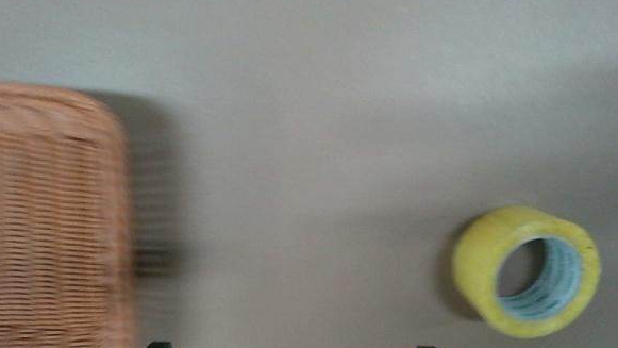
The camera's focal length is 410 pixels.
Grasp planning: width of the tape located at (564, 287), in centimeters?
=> 12.2 centimeters
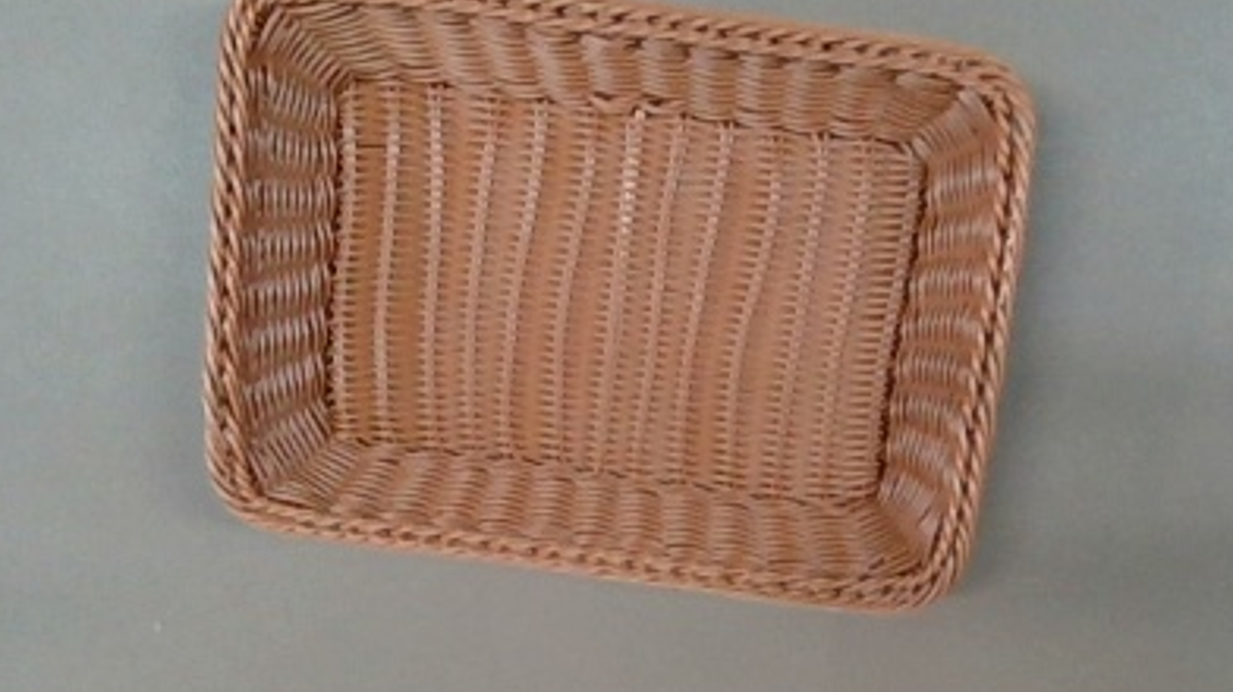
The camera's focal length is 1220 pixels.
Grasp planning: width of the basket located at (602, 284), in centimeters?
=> 24.1 centimeters
